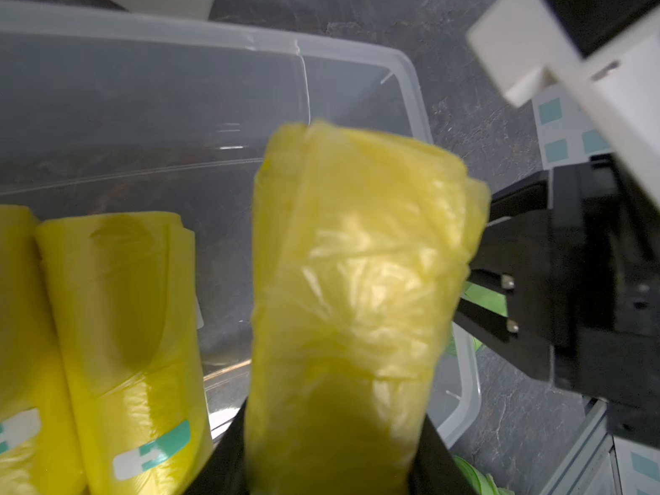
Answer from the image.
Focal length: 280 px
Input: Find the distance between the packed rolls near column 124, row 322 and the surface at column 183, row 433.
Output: 0.055 m.
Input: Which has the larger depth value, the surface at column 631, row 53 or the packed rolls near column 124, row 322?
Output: The packed rolls near column 124, row 322.
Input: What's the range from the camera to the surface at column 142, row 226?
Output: 0.123 m.
